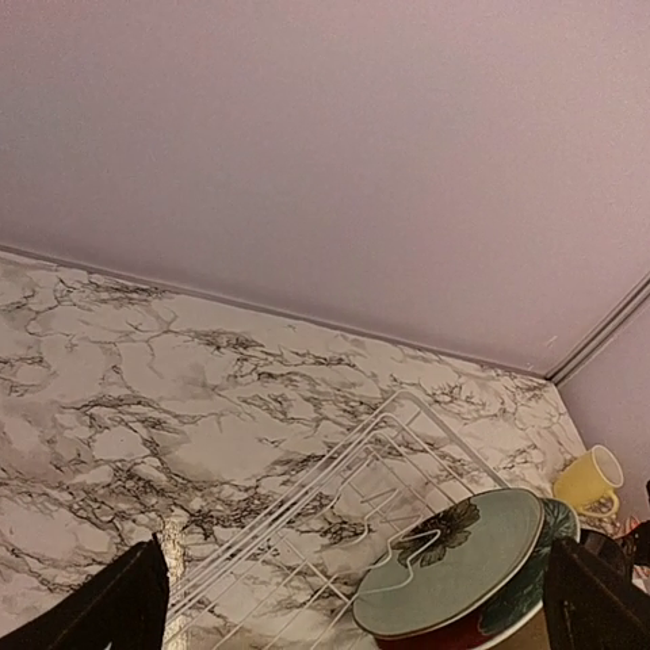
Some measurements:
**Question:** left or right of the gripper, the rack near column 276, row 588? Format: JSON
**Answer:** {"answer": "left"}

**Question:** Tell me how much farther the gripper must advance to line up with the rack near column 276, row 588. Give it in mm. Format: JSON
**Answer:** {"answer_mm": 190}

